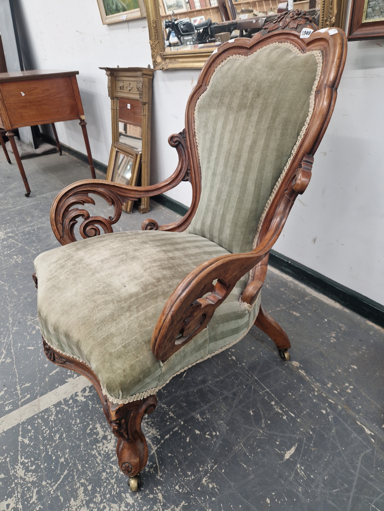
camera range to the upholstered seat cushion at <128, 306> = 1.083 meters
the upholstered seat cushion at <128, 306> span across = 0.610 meters
